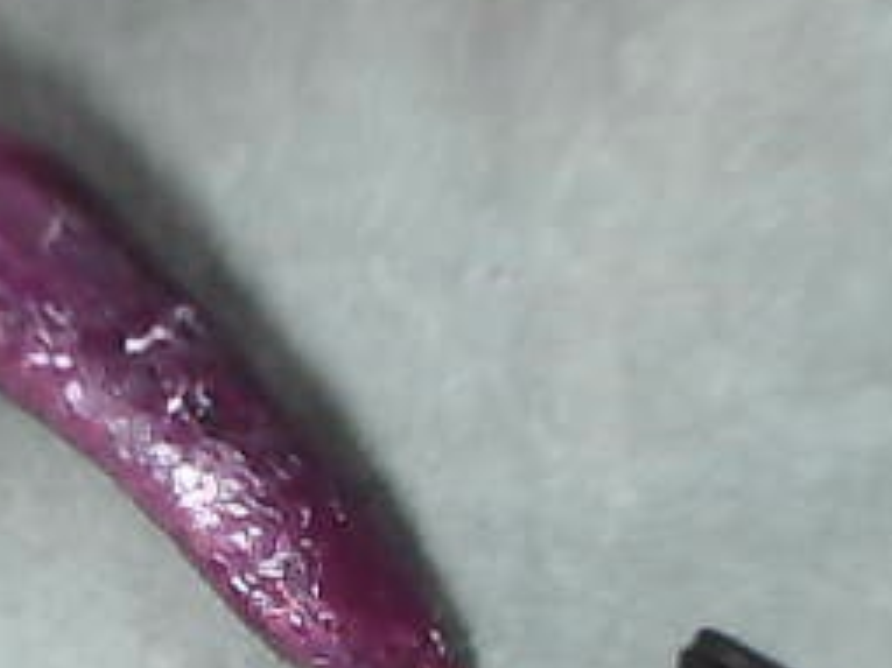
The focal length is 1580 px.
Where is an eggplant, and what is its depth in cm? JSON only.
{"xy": [173, 452], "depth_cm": 27.1}
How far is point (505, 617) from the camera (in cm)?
31.6
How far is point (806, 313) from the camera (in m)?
0.319
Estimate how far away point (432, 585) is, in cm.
31.5
